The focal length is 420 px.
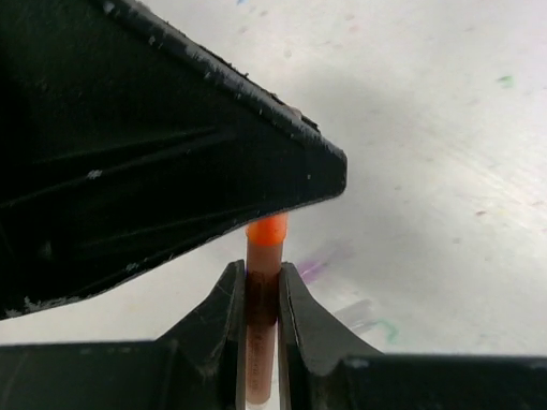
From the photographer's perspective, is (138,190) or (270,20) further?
(270,20)

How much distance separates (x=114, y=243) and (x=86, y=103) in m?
0.027

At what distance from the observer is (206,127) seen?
89 mm

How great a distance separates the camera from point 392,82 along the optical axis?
235mm

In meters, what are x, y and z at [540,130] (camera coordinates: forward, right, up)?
(0.216, 0.136, 0.038)

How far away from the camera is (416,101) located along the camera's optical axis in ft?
0.759

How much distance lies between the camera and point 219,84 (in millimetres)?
86

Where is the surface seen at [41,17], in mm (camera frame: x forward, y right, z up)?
(66, -37, 30)

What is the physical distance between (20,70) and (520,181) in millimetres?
227

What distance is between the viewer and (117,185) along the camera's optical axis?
0.267ft

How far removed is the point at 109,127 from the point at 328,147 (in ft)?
0.174

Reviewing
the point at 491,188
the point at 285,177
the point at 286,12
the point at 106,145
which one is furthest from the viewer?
the point at 286,12

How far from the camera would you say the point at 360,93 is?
9.42 inches

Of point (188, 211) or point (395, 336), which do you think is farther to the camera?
point (395, 336)

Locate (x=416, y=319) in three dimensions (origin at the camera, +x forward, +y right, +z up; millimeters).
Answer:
(233, 78, -63)

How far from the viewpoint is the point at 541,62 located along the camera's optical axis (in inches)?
8.46

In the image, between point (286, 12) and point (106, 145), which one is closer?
point (106, 145)

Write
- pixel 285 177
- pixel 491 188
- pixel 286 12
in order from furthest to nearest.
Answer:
pixel 286 12
pixel 491 188
pixel 285 177

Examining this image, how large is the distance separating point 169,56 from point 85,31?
0.050 ft

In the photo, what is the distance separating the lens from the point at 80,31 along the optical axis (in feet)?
0.229

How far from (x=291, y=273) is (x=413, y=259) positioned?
4.83 inches

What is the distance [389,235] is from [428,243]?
0.021 meters

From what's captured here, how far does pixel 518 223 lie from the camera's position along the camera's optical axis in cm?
21.9
